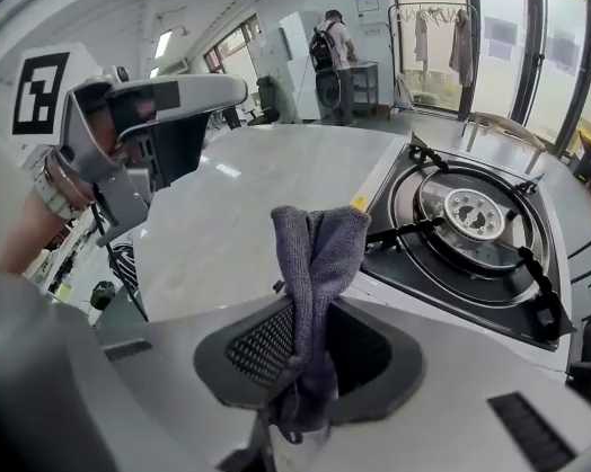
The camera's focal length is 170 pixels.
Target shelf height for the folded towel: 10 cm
Give me the depth of the surface at (409, 199). Report lengths in cm. It's about 15.1 cm away.
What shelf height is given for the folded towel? 10 cm
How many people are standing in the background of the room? One person is standing in the background.
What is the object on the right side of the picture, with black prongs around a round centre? It is a gas stove burner.
The surface at (170, 297) is how far from the camera in cm? Roughly 27.6 cm from the viewpoint.
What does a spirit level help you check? Whether a surface is level or upright
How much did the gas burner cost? The photo can't show what the burner cost, so I can't tell.
